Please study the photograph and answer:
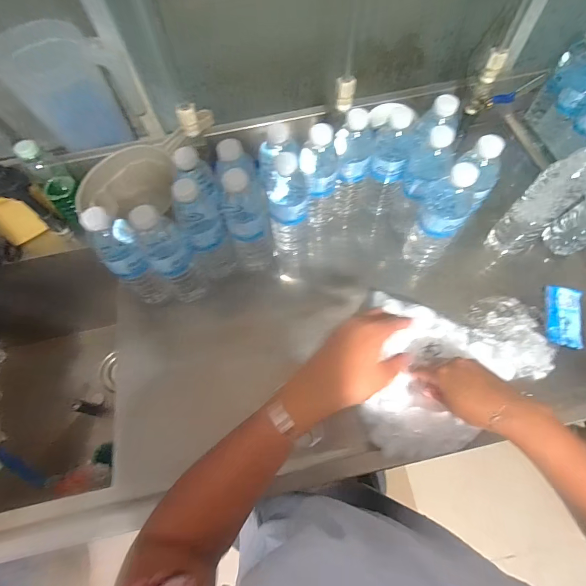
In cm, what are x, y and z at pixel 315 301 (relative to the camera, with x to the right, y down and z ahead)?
(4.2, 1.5, 62.6)

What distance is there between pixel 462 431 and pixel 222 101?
0.70 meters

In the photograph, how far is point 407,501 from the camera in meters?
1.23

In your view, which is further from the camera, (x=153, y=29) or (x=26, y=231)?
(x=26, y=231)

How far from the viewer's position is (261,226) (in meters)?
0.51

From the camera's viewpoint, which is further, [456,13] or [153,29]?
[456,13]

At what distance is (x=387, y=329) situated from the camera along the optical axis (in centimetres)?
34.3

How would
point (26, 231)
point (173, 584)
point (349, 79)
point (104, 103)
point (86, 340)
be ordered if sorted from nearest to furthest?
point (173, 584) → point (349, 79) → point (104, 103) → point (26, 231) → point (86, 340)

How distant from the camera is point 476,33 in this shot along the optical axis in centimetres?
64.6

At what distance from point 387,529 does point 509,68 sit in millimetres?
839

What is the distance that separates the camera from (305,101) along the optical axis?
0.69 m

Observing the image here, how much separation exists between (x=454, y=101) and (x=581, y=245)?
0.33 metres

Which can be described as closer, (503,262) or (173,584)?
(173,584)

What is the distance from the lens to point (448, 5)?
61.9 centimetres

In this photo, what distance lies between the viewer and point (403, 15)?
2.052 ft

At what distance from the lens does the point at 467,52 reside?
2.207 ft

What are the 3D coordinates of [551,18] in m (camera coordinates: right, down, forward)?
(0.471, -0.501, 0.610)

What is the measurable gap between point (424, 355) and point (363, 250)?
31.0 centimetres

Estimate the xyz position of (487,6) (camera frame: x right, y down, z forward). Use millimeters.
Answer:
(357, -525, 612)

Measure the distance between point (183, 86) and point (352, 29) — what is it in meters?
0.34

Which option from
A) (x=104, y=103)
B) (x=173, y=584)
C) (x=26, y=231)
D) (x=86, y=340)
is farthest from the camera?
(x=86, y=340)

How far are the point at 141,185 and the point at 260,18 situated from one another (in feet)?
1.24

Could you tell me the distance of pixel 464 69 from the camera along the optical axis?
0.69 m
